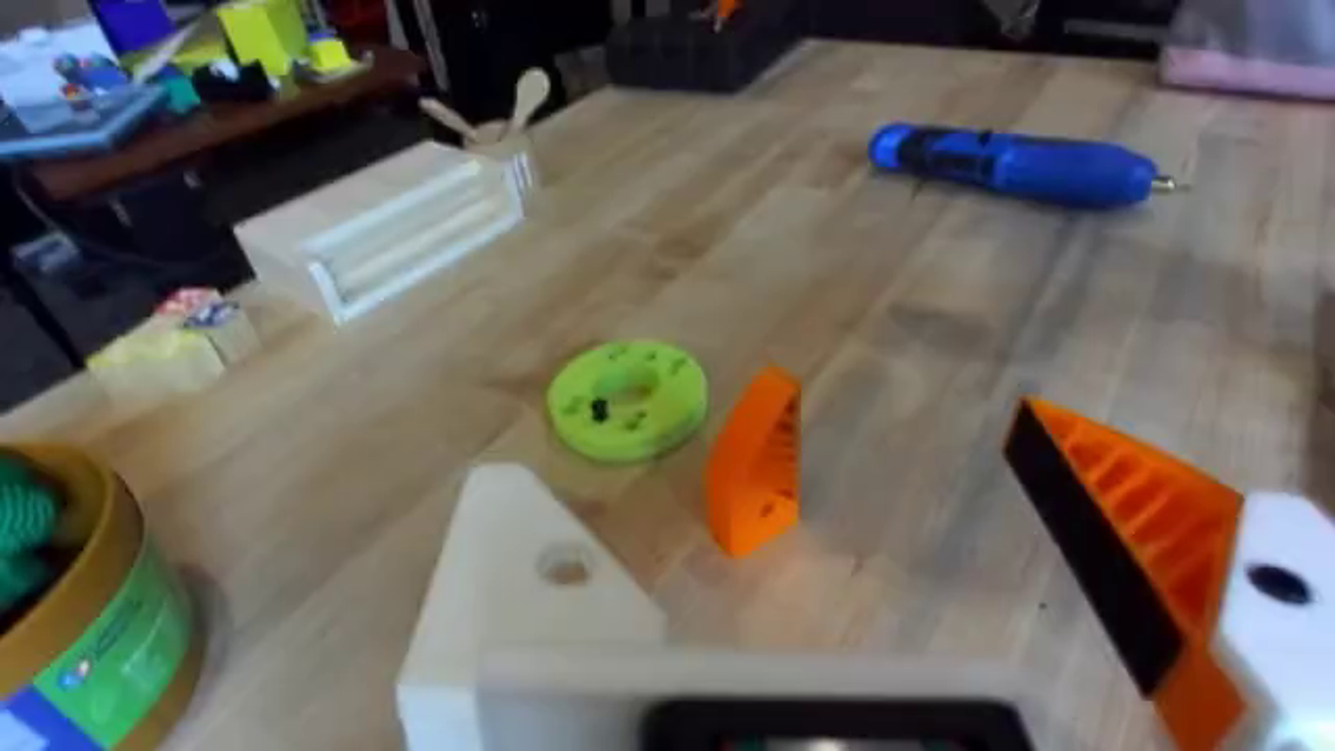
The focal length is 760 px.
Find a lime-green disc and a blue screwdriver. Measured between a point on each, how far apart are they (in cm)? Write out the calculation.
Lime-green disc: at (628, 397), depth ≈ 44.6 cm
Blue screwdriver: at (1012, 163), depth ≈ 56.9 cm
Difference in the image plane ≈ 33.1 cm
Depth difference = 56.9 - 44.6 = 12.3 cm
Straight-line distance = sqrt(difference in the image plane^2 + depth difference^2) = sqrt(33.1^2 + 12.3^2) = 35.3 cm
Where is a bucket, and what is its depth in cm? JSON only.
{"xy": [94, 628], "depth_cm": 26.7}
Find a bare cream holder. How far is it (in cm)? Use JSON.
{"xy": [524, 595], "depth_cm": 10.3}
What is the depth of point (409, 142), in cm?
296.7
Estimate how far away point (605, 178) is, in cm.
70.6
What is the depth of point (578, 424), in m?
0.412
